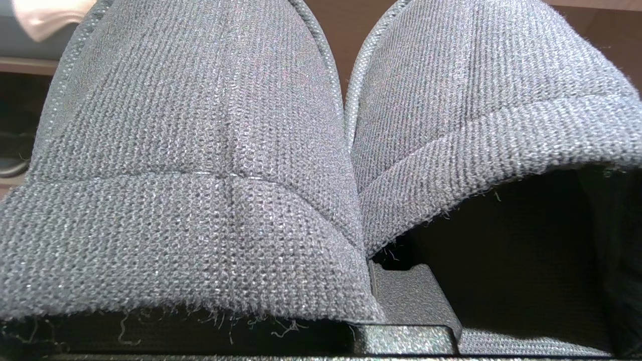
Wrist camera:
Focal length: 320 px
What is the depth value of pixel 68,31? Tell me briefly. The range from the camera to pixel 68,31 is 59.1 centimeters.
